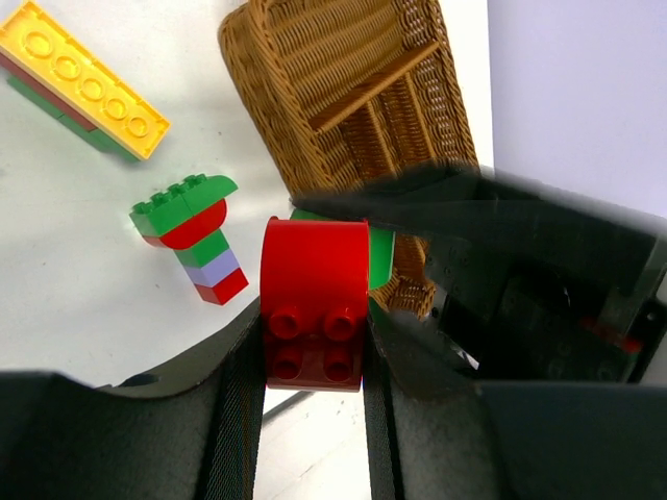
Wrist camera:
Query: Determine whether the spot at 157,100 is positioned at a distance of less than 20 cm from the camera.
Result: no
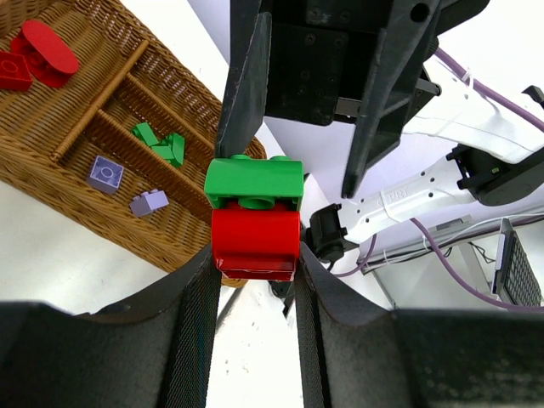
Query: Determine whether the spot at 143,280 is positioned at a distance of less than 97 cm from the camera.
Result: yes
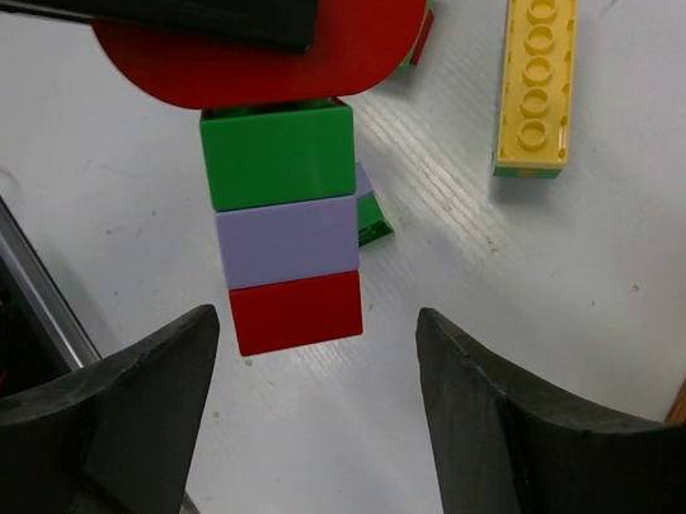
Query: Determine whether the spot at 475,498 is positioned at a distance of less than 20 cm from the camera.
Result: yes
